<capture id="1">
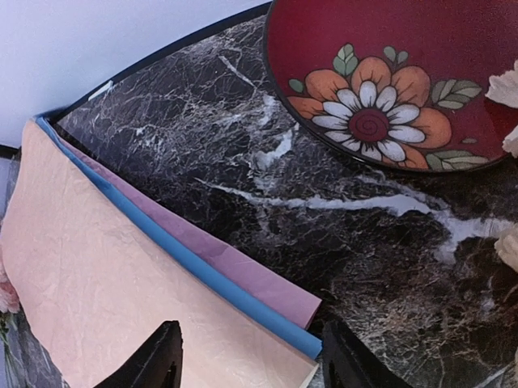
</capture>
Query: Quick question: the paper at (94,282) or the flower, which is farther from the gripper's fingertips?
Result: The paper.
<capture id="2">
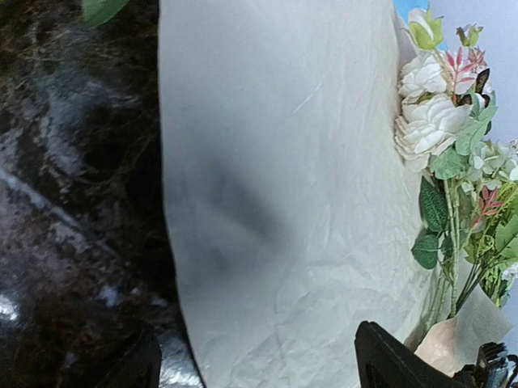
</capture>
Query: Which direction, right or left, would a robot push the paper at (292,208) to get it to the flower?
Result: Right.
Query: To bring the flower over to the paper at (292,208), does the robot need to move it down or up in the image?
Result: Down.
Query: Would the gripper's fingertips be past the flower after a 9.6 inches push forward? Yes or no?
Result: Yes.
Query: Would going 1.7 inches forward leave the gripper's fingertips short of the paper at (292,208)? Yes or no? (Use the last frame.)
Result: Yes.
